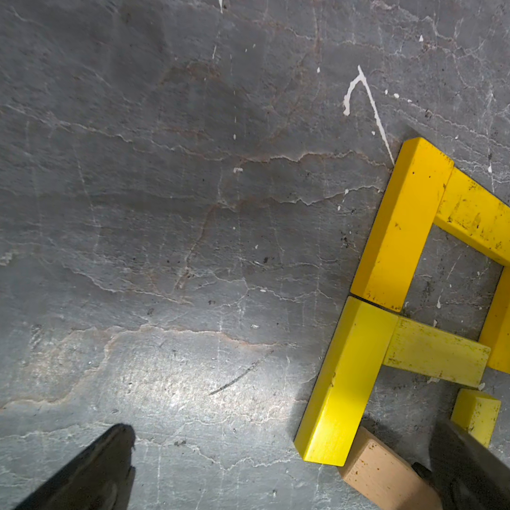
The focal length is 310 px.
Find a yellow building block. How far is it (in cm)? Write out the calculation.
Pixel: (420, 174)
Edges: (377, 213), (429, 232)
Size in the image = sqrt((429 - 377)^2 + (232 - 213)^2) = 55 px
Actual size: about 3.2 cm
Distance from the camera = focal length * actual size / size in the image = 310 * 3.2 / 55 = 18.0 cm
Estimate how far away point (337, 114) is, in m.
0.169
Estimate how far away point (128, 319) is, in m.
0.146
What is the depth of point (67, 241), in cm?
13.3
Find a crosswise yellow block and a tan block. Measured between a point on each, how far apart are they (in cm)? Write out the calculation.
Crosswise yellow block: pixel (352, 363), depth: about 17.9 cm
Tan block: pixel (377, 472), depth: about 19.2 cm
Offset across the image: about 6.9 cm
Depth offset = 19.2 - 17.9 = 1.3 cm
Distance = sqrt(offset across the image^2 + depth offset^2) = sqrt(6.9^2 + 1.3^2) = 7.0 cm
